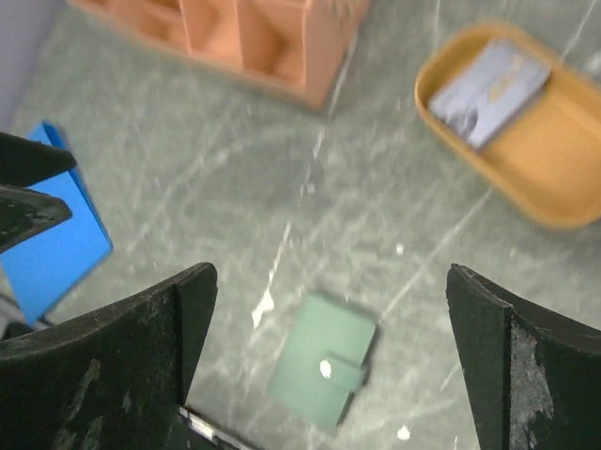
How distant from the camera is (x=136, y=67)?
1.862ft

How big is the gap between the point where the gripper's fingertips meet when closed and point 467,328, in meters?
0.052

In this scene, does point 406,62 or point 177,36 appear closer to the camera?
point 406,62

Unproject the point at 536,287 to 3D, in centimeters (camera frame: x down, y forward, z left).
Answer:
(5.2, 31.7, -19.6)

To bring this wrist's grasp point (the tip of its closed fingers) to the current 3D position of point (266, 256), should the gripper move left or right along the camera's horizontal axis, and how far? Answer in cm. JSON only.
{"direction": "left", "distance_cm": 4.6}

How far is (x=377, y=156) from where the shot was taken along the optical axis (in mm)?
399

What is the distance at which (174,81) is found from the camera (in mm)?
534

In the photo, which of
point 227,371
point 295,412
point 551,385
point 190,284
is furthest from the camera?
point 227,371

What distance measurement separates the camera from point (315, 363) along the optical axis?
376 mm

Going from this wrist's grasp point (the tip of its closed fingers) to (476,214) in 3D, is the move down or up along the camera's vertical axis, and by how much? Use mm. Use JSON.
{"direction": "up", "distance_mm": 28}

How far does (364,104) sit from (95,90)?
39.7 centimetres

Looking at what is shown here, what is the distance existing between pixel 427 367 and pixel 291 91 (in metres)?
0.297

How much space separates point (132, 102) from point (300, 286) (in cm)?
34.5

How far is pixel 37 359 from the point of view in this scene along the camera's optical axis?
0.071 m

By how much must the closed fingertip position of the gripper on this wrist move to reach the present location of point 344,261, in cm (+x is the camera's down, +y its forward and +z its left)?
(1.7, 24.5, -3.2)

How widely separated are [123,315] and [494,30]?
14.39 inches

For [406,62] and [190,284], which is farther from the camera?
[406,62]

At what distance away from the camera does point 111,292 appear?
51.4cm

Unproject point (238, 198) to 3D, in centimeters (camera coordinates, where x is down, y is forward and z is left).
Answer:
(-3.0, 45.9, 6.6)

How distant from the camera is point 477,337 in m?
0.109

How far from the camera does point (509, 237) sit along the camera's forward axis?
0.333 meters

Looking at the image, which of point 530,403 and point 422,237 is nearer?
point 530,403

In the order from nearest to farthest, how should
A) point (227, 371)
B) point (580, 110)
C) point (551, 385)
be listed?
point (551, 385) → point (580, 110) → point (227, 371)

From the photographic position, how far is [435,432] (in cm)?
33.2

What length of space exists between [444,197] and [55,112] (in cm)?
56.2

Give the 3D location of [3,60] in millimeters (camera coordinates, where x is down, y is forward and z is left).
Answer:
(-242, 645, 433)

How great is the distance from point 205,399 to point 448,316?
26.4 cm
